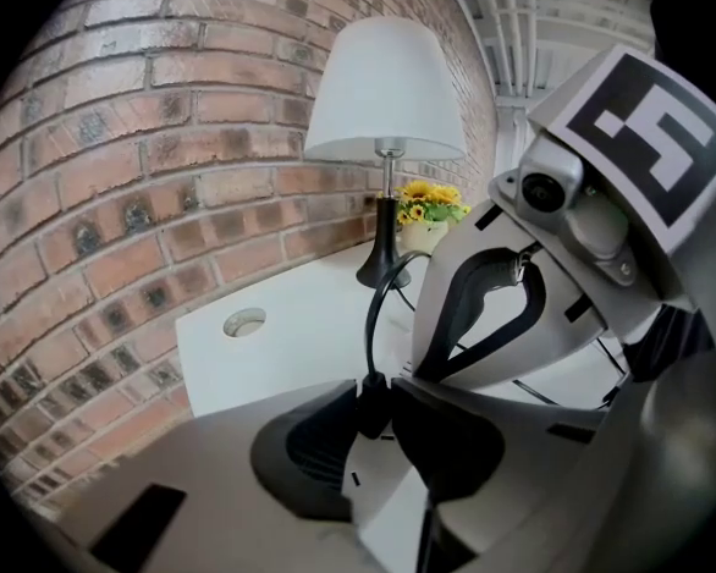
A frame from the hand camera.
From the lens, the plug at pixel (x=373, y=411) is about 9.8cm away.
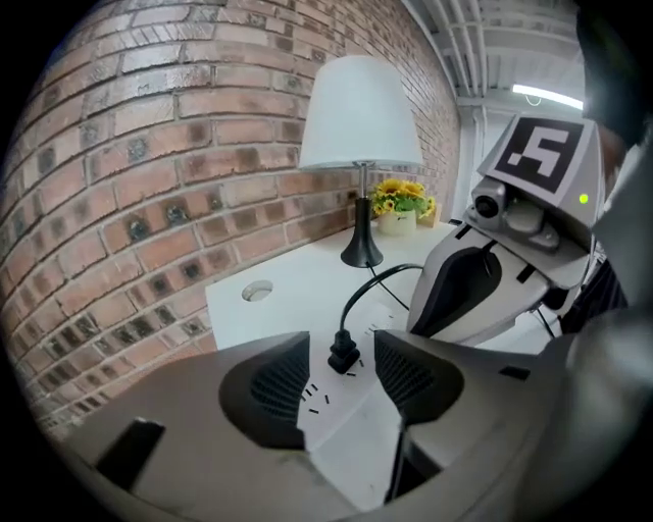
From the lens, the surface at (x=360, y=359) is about 12.5cm away.
